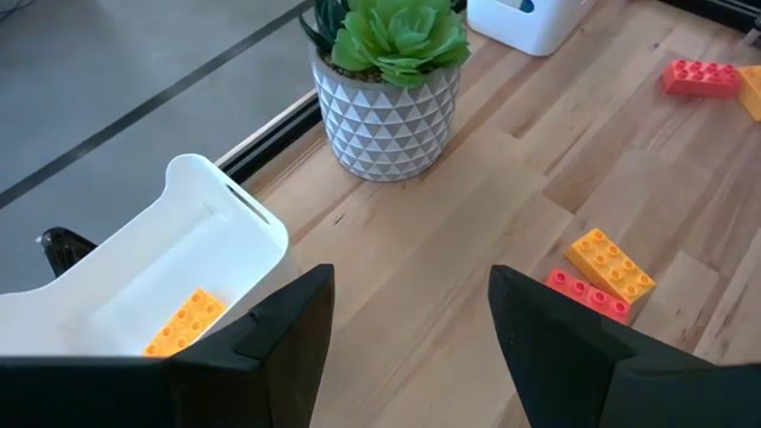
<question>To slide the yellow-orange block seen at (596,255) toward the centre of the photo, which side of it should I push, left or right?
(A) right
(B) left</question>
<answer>A</answer>
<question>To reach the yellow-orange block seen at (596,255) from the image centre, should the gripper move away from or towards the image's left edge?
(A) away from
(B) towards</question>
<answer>A</answer>
